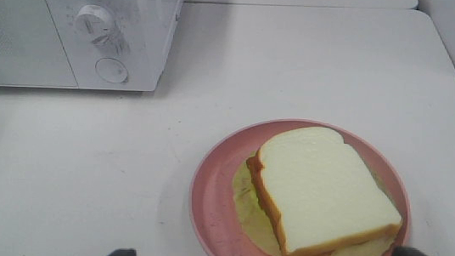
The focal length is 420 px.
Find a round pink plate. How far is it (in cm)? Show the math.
Position in the image: (226, 244)
Edge pixels: (191, 210), (408, 210)
Apparent size = 408 - 191 = 217 px
True size ~ 20.3 cm
Depth = focal length * true size / apparent size = 420 * 20.3 / 217 = 39.3 cm
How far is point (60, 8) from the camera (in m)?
0.434
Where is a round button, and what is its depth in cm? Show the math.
Position in the image: (111, 70)
Edge pixels: (96, 70), (126, 70)
Apparent size = 126 - 96 = 30 px
True size ~ 3.5 cm
Depth = focal length * true size / apparent size = 420 * 3.5 / 30 = 49.0 cm
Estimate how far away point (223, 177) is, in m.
0.442
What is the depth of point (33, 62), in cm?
48.7
